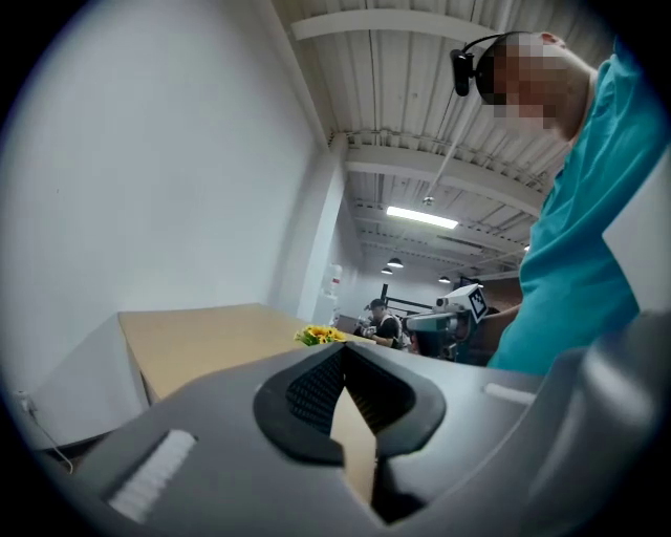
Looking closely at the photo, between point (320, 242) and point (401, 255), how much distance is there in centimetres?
394.0

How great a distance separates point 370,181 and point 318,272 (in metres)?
2.015

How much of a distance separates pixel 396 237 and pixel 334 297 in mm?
3218

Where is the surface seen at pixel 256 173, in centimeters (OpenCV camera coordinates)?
(-55.3, -63.1, 91.6)

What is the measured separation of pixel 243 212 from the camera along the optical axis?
2.996 feet

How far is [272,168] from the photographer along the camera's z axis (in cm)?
104.4

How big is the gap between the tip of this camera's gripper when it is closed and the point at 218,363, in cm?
55.1

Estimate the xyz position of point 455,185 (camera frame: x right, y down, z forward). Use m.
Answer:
(1.504, -1.047, 1.630)

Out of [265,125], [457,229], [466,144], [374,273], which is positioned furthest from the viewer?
[374,273]

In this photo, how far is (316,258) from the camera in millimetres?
1726

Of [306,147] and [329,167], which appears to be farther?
[329,167]

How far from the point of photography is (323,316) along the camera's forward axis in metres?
2.158

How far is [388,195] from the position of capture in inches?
117.46

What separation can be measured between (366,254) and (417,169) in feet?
11.561

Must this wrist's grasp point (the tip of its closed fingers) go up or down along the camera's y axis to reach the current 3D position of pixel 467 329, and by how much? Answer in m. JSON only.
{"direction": "down", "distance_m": 0.067}

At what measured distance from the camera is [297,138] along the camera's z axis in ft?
3.948

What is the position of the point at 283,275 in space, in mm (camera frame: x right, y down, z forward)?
(-556, 89, 1572)

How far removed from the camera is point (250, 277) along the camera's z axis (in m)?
1.105

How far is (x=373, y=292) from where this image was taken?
16.149ft

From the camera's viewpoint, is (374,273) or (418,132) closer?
(418,132)

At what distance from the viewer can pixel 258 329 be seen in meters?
0.740

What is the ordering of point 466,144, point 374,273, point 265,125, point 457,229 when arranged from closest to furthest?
point 265,125, point 466,144, point 457,229, point 374,273

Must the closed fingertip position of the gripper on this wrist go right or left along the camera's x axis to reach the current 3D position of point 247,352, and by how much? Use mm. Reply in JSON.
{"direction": "left", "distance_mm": 351}

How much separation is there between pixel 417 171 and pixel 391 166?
0.329 m

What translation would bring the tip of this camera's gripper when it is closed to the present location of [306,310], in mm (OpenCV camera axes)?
(-364, 452, 1640)

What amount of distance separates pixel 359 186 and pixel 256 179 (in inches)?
95.98

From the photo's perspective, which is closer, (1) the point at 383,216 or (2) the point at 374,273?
(1) the point at 383,216
